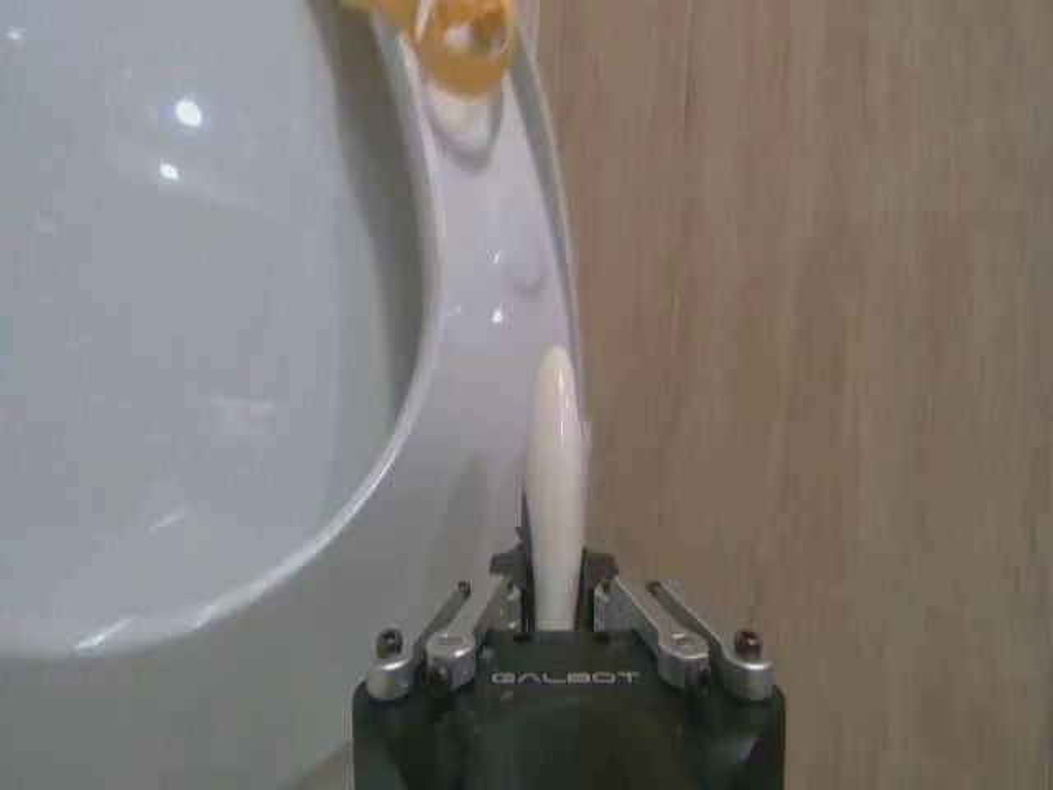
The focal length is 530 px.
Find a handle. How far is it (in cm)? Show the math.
Location: (555, 478)
Edges: (525, 488), (586, 488)
Apparent size = 586 - 525 = 61 px
Actual size ≈ 2.0 cm
Distance = focal length × actual size / apparent size = 530 × 2.0 / 61 = 17.4 cm
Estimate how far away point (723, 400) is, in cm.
48.5
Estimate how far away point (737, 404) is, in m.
0.475
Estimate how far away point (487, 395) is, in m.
0.245
